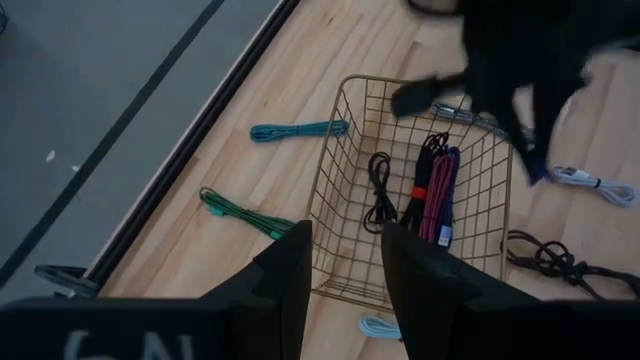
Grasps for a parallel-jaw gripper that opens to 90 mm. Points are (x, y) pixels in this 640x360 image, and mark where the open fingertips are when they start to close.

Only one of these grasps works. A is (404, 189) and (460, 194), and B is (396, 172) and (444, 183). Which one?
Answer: A

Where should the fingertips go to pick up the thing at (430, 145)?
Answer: [[408, 182], [457, 194]]

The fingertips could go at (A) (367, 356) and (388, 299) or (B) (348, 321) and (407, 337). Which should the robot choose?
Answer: B

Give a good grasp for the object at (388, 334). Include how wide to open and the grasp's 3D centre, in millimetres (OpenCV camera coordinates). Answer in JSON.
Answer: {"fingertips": [[353, 317], [403, 337]], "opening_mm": 71, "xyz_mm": [76, 196, 438]}

